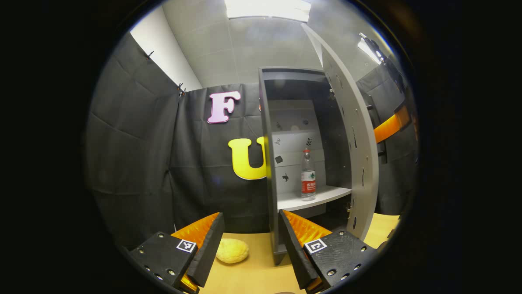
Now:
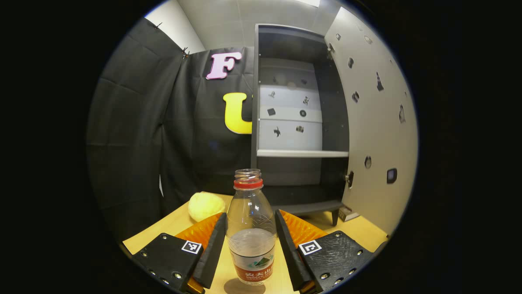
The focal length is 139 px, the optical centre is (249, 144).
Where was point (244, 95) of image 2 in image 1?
[248, 141]
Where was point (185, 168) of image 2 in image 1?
[198, 213]
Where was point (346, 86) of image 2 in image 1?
[351, 133]
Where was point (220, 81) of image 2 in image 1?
[222, 125]
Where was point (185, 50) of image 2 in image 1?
[181, 86]
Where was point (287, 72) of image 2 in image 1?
[291, 116]
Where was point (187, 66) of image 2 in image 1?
[186, 107]
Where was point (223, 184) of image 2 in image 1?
[240, 226]
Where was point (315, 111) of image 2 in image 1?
[318, 152]
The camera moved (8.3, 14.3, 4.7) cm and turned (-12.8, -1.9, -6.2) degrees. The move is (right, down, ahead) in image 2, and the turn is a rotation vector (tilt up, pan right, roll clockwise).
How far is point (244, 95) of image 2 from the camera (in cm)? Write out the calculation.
Same point in image 1: (248, 141)
Lens distortion: too large to triangulate
Depth ≈ 95.6 cm
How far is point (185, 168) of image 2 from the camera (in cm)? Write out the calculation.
Same point in image 1: (198, 213)
Lens distortion: too large to triangulate
Depth ≈ 101.0 cm
